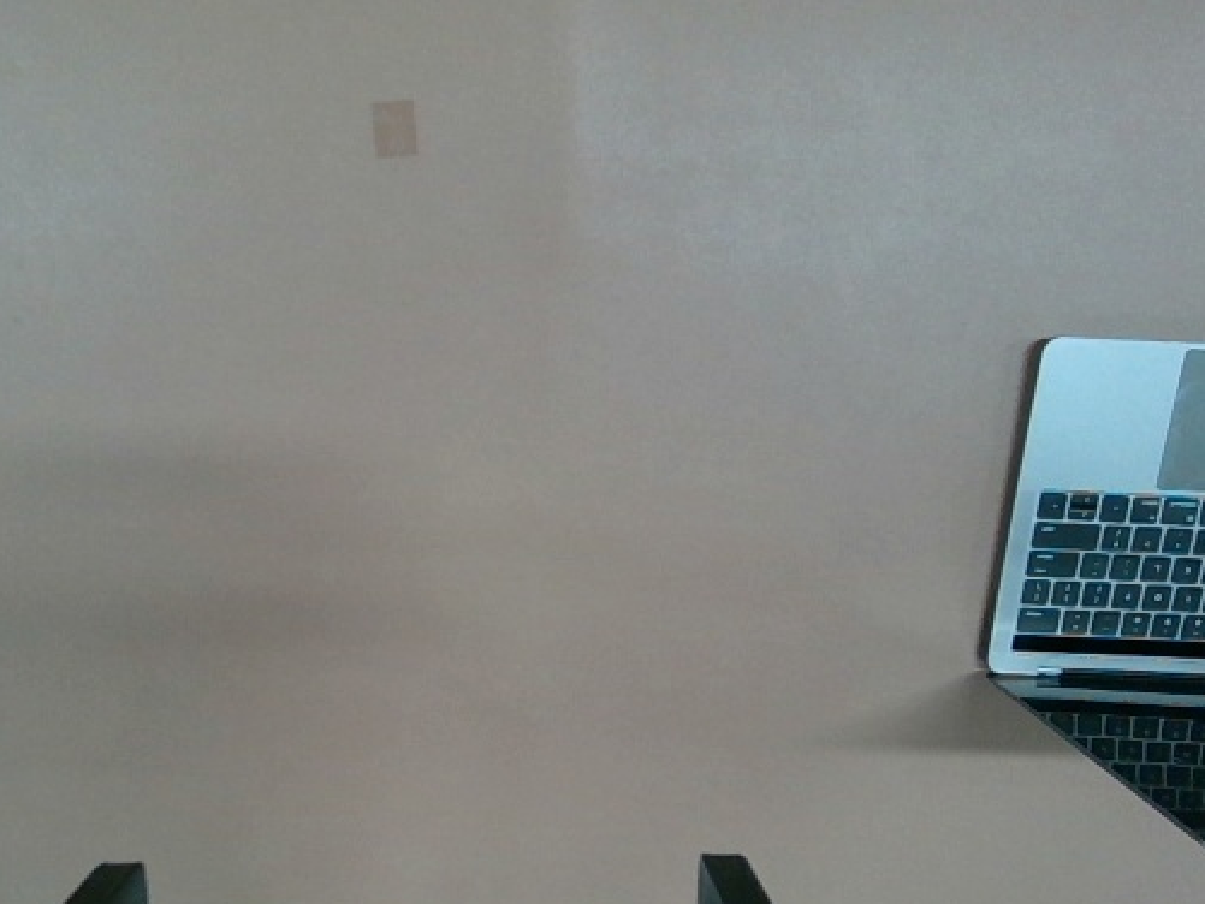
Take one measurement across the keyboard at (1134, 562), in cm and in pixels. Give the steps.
Physical span ≈ 10.2 cm
Opposite edges: (1131, 651), (1138, 493)
Span in pixels = √((1138 − 1131)² + (651 − 493)²) = 158 px
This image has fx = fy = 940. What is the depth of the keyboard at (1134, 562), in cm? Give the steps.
Distance = focal length × physical span / span in pixels = 940 × 10.2 / 158 = 60.7 cm
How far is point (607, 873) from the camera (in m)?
0.63
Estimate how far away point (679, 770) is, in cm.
61.5
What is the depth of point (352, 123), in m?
0.53
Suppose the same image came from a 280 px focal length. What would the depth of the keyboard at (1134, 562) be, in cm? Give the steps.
Distance = focal length × physical span / span in pixels = 280 × 10.2 / 158 = 18.1 cm
